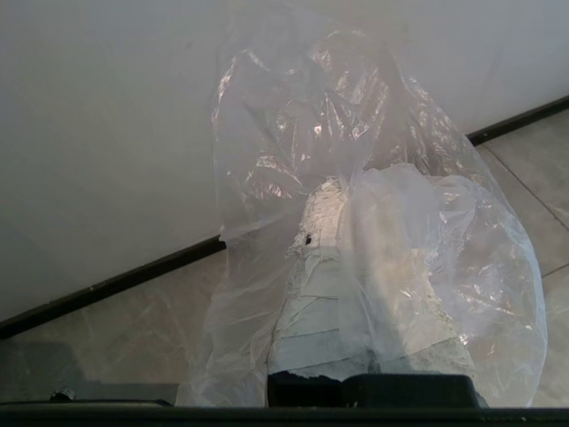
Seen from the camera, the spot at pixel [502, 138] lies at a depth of 38.4 inches.
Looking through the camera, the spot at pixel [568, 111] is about 39.4 inches away.
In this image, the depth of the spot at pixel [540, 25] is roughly 29.0 inches.
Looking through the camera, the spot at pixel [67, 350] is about 31.8 inches away.
